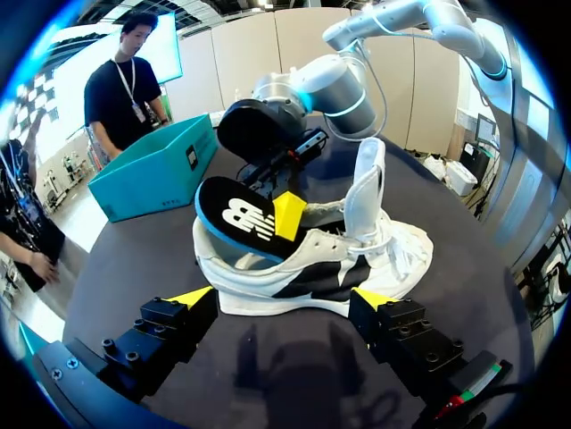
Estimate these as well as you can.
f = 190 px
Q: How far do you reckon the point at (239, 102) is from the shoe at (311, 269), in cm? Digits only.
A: 19.2
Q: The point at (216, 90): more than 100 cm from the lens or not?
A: yes
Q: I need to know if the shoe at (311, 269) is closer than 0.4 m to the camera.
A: yes
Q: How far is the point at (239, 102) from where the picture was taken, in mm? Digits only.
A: 182
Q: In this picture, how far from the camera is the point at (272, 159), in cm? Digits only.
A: 20.7
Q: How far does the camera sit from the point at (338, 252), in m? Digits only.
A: 0.154
